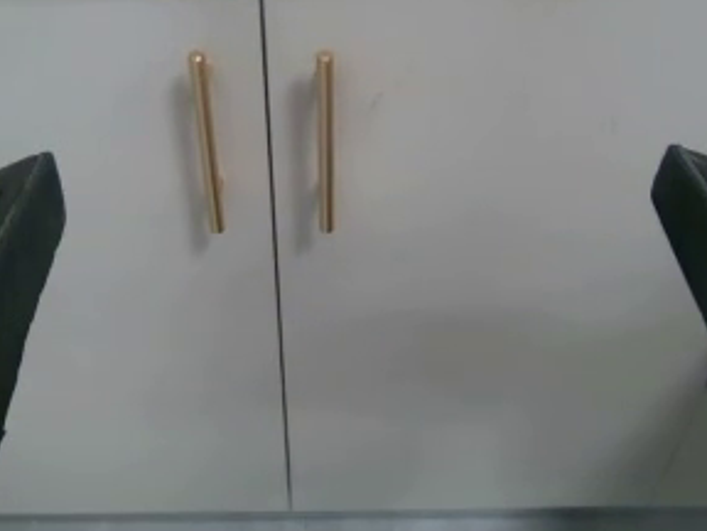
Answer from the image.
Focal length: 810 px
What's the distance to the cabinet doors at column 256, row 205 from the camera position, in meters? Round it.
~0.60 meters
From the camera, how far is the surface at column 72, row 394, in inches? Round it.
~29 inches
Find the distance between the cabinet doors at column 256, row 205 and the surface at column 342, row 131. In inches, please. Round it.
~4 inches
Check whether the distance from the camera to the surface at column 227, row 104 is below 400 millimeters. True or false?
False
